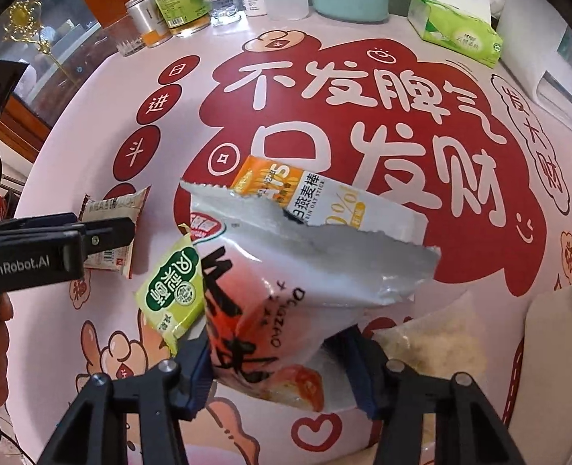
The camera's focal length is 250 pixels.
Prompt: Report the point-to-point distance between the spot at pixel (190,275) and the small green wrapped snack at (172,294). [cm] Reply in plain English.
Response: Estimated: 1.6 cm.

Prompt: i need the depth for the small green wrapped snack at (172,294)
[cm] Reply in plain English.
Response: I'd say 12.4 cm.

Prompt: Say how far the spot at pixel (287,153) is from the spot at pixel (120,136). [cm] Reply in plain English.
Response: They're about 18.5 cm apart.

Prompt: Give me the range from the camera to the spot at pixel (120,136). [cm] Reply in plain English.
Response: The camera is 20.3 cm from the spot at pixel (120,136).

